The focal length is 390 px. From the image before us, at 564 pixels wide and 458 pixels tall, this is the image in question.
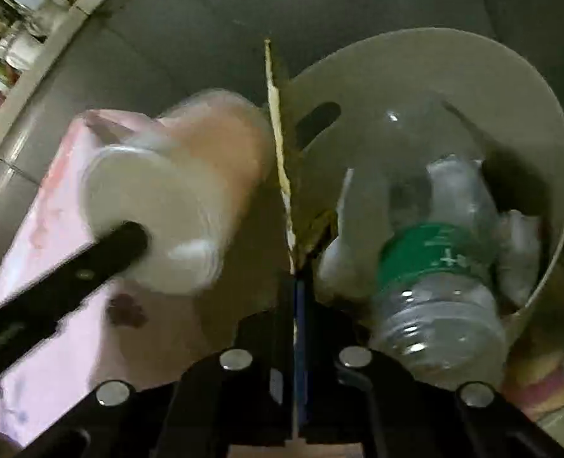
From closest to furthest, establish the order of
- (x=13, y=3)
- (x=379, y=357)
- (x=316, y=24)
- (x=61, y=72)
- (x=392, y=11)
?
(x=379, y=357), (x=392, y=11), (x=316, y=24), (x=61, y=72), (x=13, y=3)

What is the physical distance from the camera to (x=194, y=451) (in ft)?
0.182

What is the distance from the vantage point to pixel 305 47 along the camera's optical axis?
45.8 centimetres

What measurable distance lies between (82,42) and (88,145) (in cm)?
51.4

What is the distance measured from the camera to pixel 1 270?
460mm

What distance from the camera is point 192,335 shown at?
0.620 feet

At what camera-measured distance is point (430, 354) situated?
91mm

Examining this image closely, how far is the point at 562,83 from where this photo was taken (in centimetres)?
27.0

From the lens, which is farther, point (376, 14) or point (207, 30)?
point (207, 30)

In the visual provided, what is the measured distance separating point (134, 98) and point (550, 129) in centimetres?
85.0

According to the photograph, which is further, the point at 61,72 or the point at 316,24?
the point at 61,72

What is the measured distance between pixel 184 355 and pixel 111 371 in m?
0.038

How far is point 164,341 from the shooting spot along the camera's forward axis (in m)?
0.181

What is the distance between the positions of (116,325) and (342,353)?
0.454ft

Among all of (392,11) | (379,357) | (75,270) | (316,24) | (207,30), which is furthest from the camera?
(207,30)

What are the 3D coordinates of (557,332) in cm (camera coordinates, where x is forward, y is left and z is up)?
(24.3, -21.2, -8.8)

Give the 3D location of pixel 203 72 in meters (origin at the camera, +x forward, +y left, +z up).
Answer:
(0.706, 0.155, 0.301)

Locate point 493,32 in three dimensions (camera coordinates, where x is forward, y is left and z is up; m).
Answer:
(0.270, -0.184, 0.166)

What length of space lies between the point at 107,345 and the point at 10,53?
3.279 ft

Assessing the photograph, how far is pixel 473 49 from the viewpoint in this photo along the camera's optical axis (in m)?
0.160

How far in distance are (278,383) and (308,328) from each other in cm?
1.9

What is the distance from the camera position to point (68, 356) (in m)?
0.215

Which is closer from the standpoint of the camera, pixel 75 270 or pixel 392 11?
pixel 75 270
